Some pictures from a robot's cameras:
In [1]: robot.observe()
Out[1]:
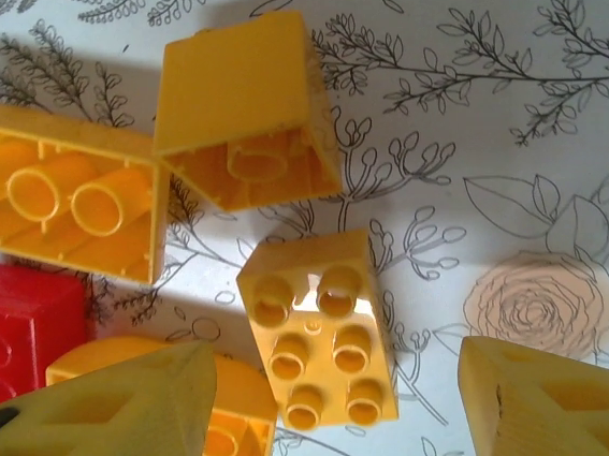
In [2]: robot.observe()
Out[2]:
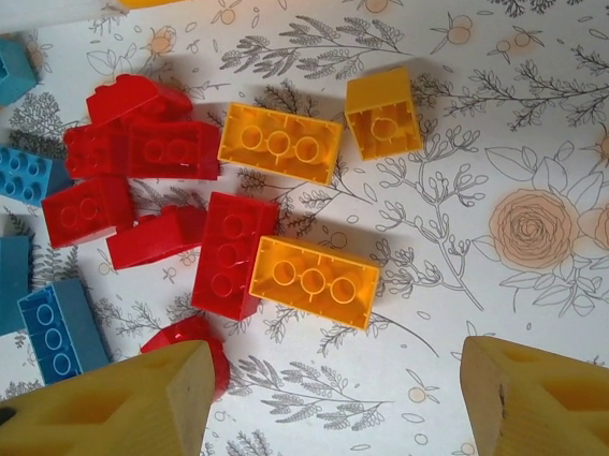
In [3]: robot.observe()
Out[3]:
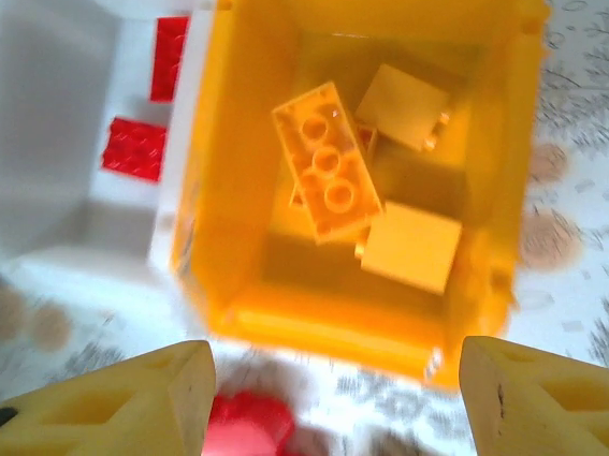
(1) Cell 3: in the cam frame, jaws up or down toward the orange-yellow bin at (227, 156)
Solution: Shift up.
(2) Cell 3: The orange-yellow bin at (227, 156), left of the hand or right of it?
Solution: Left, as far as I can tell.
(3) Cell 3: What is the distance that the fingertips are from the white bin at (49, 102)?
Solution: Distance is 8.7 inches.
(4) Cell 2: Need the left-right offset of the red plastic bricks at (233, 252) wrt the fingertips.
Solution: 2.1 inches left, more or less.
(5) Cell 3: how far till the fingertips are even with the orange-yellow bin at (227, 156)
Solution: The orange-yellow bin at (227, 156) is 3.8 inches ahead.
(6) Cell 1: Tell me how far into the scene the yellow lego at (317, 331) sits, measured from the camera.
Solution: 4.0 inches, roughly.
